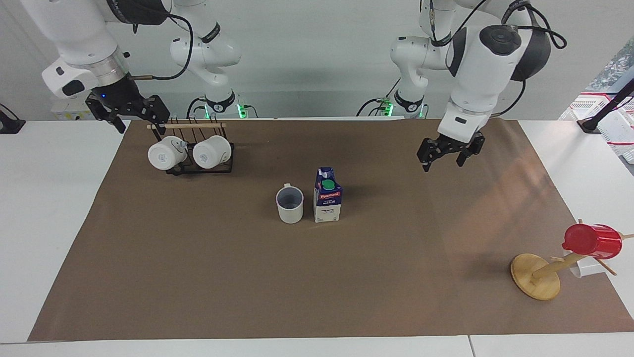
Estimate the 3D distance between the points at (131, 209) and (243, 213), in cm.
36.6
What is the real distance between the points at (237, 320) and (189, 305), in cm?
14.0
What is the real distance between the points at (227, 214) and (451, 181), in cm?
77.9
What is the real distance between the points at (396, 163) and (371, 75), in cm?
89.8
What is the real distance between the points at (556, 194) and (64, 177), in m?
1.72
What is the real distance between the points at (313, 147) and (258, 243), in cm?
42.9
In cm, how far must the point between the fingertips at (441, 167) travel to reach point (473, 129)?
20.5
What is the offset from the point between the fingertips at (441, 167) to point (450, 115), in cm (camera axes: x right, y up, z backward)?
-5.3, 9.7, 17.3
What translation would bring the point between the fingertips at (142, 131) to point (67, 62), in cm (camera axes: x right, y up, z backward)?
-0.8, 8.1, 20.3
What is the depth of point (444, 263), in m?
0.90
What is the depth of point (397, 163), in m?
1.13
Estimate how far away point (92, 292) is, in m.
0.84
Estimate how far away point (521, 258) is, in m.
0.91
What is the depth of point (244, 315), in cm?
80.9
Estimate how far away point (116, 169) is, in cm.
107.7
